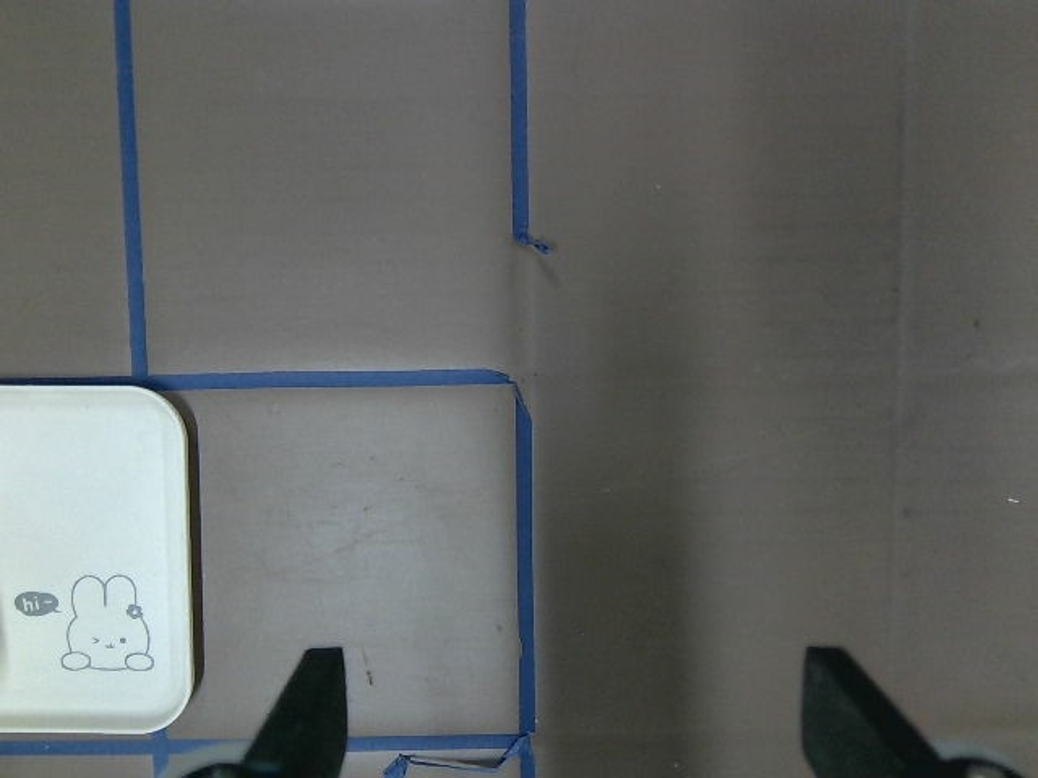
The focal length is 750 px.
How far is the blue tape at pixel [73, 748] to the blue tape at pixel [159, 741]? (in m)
The distance is about 0.057 metres.
